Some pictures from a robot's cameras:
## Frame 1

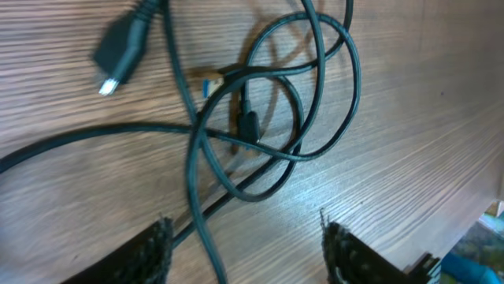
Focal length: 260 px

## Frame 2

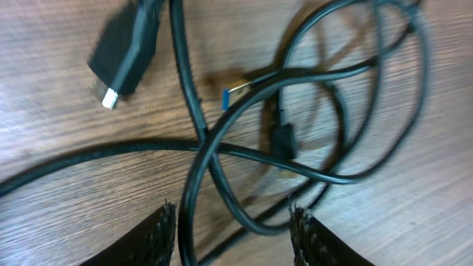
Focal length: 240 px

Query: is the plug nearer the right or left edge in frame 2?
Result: left
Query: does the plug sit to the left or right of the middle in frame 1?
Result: left
